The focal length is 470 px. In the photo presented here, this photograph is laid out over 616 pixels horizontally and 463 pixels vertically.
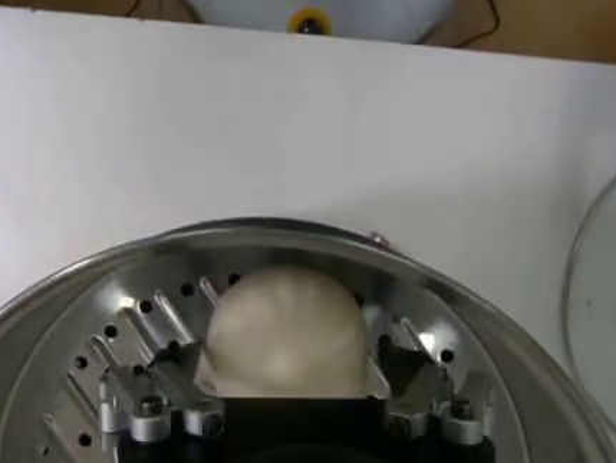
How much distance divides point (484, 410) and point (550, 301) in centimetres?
28.3

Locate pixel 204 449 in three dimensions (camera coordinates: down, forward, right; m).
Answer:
(0.065, 0.136, -0.031)

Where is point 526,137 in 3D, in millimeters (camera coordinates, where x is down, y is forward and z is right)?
(-75, 394, 174)

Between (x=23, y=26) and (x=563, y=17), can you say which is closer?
(x=23, y=26)

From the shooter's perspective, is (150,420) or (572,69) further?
(572,69)

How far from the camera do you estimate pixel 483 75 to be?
0.390 meters

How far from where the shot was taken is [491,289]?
395 mm

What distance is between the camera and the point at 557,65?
39.3 centimetres

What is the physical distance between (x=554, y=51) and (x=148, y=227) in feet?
3.656

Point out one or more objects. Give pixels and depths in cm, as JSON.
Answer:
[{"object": "smooth domed bun", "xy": [285, 332], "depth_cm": 20.1}]

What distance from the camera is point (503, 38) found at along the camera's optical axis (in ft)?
3.713

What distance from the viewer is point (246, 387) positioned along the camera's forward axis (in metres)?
0.221

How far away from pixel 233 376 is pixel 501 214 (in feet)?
0.879

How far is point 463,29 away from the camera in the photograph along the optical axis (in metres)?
1.125

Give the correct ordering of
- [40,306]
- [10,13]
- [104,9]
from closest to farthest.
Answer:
[40,306] < [10,13] < [104,9]

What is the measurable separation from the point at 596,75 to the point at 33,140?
0.456 m

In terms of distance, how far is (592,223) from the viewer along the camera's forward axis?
0.398 m

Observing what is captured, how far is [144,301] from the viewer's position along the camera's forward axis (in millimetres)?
234
